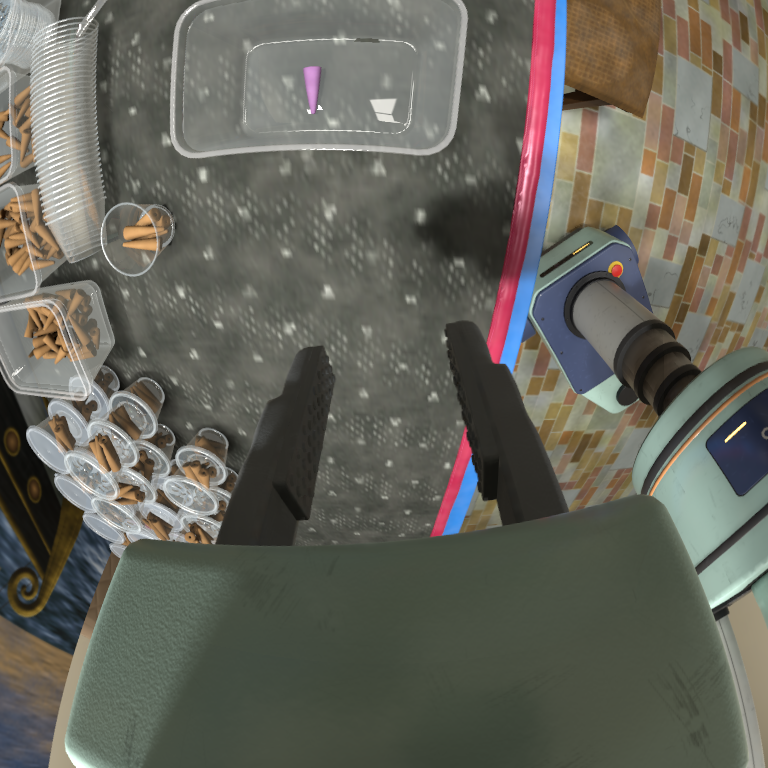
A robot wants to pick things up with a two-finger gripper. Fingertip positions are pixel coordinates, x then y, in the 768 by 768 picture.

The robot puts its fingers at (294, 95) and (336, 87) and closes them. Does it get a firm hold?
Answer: Yes

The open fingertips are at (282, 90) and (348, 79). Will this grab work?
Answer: Yes

